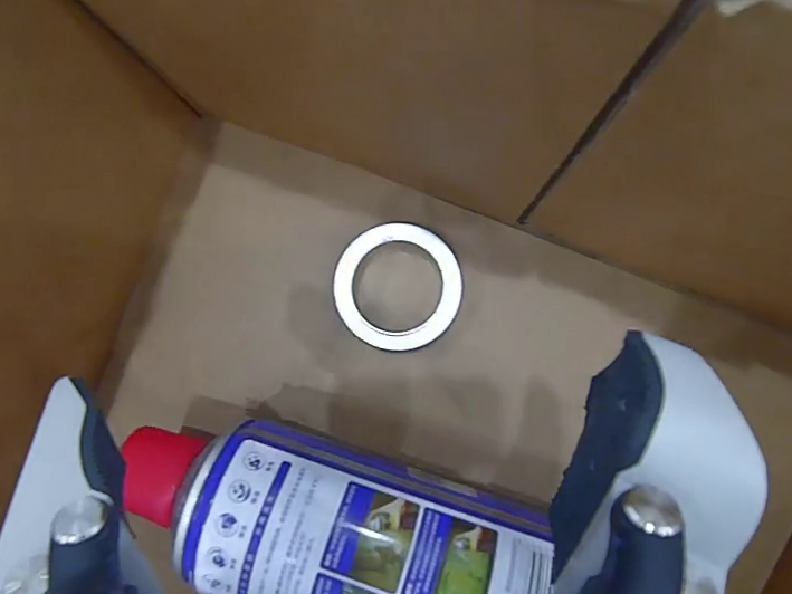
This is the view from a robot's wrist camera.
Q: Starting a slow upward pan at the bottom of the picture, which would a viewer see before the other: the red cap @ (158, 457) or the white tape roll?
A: the red cap
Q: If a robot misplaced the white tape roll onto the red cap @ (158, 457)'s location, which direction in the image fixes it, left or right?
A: right
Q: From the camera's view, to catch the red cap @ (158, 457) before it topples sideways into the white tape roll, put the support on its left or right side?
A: right
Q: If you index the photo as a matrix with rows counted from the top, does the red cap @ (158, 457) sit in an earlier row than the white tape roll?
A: no
